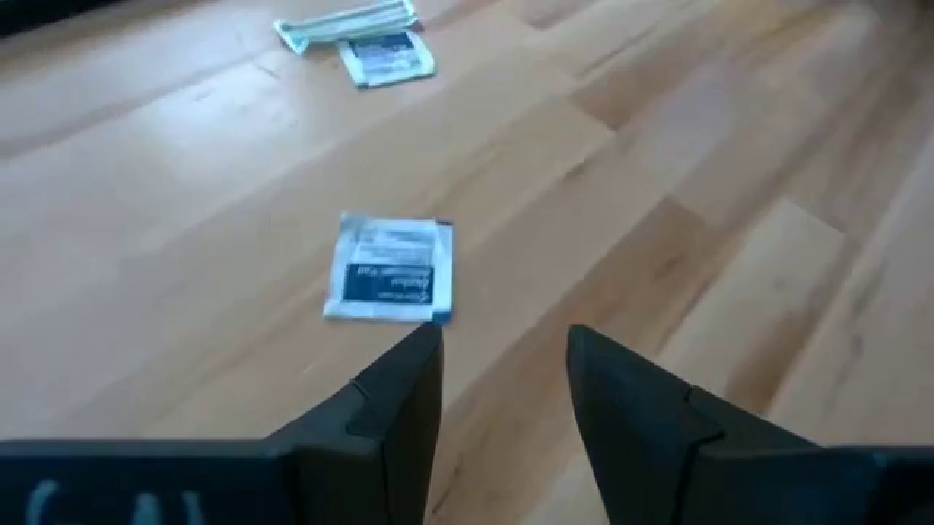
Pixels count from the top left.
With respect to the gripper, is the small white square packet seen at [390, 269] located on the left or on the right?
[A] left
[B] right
A
